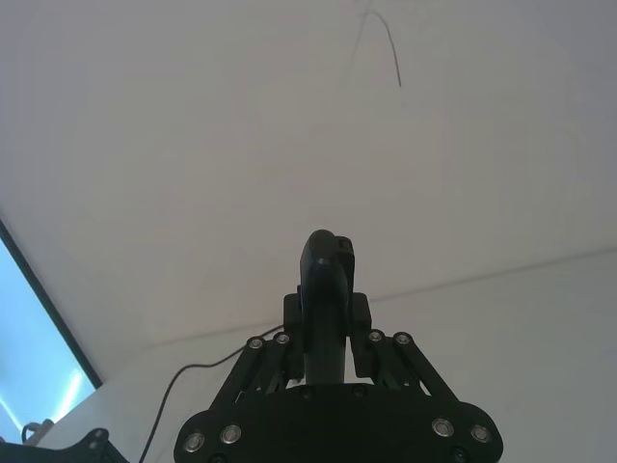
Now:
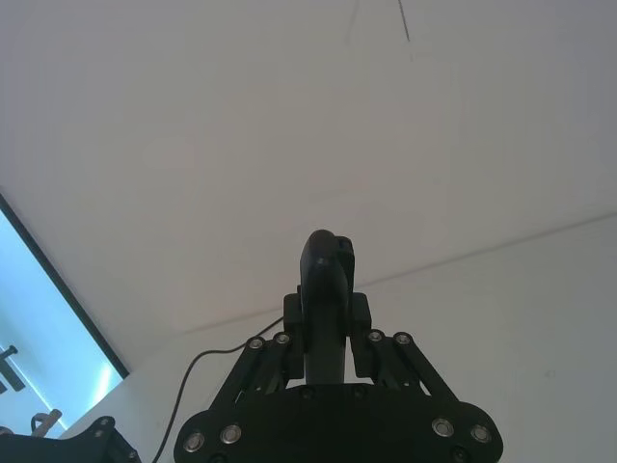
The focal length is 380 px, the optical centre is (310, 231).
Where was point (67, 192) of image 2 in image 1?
[56, 199]
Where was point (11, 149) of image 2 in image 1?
[0, 153]
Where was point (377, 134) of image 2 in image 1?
[364, 165]
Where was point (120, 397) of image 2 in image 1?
[95, 408]
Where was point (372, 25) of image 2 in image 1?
[365, 66]
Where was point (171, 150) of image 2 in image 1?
[165, 166]
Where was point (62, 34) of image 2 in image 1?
[65, 48]
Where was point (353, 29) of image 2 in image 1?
[347, 68]
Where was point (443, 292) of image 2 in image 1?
[420, 316]
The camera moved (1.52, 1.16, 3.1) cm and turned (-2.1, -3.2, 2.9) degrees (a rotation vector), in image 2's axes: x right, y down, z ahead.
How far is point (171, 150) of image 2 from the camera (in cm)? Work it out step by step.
In image 1: (165, 166)
Lens distortion: small
Corrected for the turn = (165, 166) rotated by (2.1, 3.2, -2.9) degrees = (185, 160)
Disparity in x = 185 − 171 = 14 px
Pixels from centre = 185 − 310 = -125 px
Depth = (focal length × move right − pixels from centre × move ahead) / disparity = (380 × 1.52 − (-125) × 3.1) / 14 = (577.6 − (-387.5)) / 14 = 965.1 / 14 = 68.9 cm
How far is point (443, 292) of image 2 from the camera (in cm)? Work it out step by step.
In image 1: (420, 316)
Lens distortion: small
Corrected for the turn = (420, 316) rotated by (2.1, 3.2, -2.9) degrees = (446, 297)
Disparity in y = 297 − 292 = 5 px, too small to triangulate
Depth ≈ 51.4 cm
